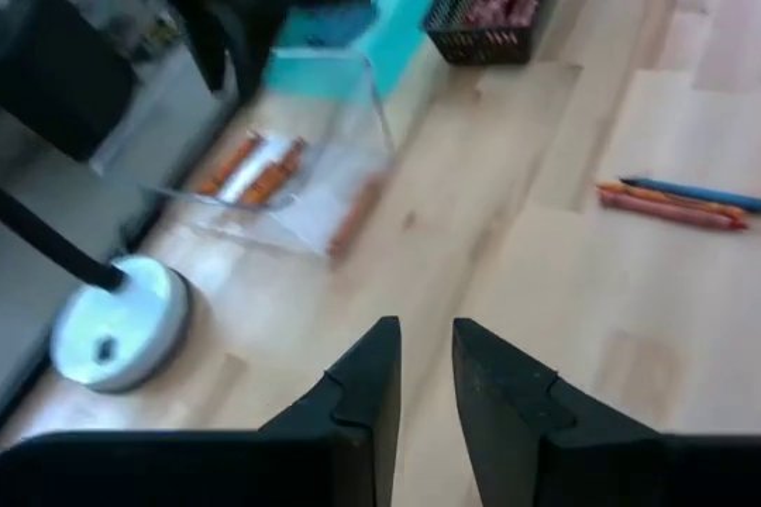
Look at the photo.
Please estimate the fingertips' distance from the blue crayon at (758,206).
301 mm
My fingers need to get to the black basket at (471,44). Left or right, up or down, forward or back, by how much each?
69 mm to the right, 98 mm up, 373 mm forward
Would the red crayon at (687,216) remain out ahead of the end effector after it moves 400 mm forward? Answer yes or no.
no
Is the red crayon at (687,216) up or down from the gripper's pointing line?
down
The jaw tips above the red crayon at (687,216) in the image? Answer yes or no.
no
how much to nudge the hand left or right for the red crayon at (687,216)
193 mm to the right
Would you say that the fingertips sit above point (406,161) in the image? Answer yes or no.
no
